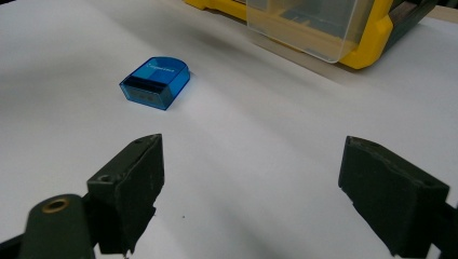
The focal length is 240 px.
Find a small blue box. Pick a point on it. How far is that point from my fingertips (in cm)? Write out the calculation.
Where the fingertips would meet: at (247, 143), depth: about 11.2 cm
Small blue box: at (151, 86), depth: about 22.8 cm
Forward = object depth - fingertip depth = 22.8 - 11.2 = 11.6 cm
Right of the fingertips: about -8.4 cm
Down from the fingertips: about -4.8 cm
Distance = sqrt(forward^2 + right^2 + down^2) = sqrt(11.6^2 + (-8.4)^2 + (-4.8)^2) = 15.1 cm
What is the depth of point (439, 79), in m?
0.23
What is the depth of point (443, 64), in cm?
24.1
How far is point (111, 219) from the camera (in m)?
0.07
